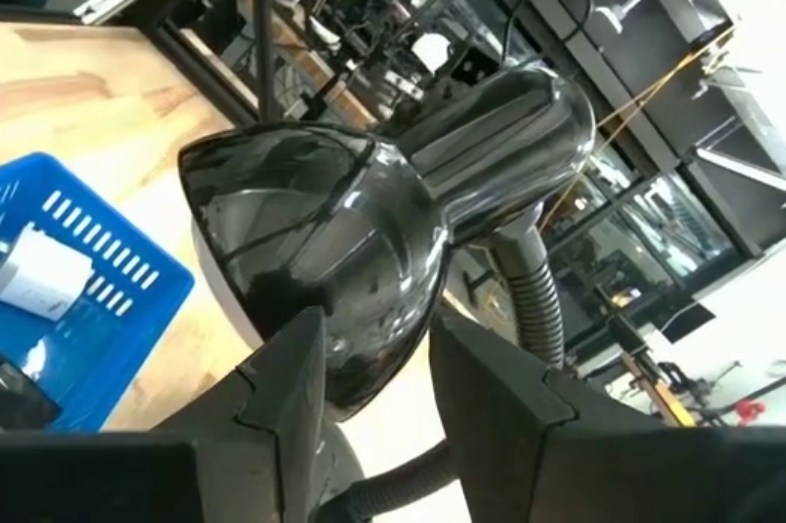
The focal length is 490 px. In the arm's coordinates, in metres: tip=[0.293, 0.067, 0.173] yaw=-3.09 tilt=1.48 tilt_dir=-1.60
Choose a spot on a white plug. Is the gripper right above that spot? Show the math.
White plug: at (39, 275)
Going straight down, the gripper lands: below the image
Gap right in the image ≈ -0.081 m
Gap up in the image ≈ 0.130 m
Image right, in the arm's axes = (cos(yaw), sin(yaw)) = (cos(-3.09), sin(-3.09)) = (-0.999, -0.052)
Image up, in the arm's axes = (-sin(yaw), cos(yaw)) = (0.052, -0.999)
Move = gap right × image right + gap up × image up = -0.081 × (-0.999, -0.052) + 0.130 × (0.052, -0.999) = (0.088, -0.126) m
Target = tip + move = (0.293, 0.067) + (0.088, -0.126) = (0.381, -0.059) m
Distance to move = √(0.088² + (-0.126)²) = 0.154 m
Lined up (within 0.02 m)? 0.154 ≥ 0.02, so no
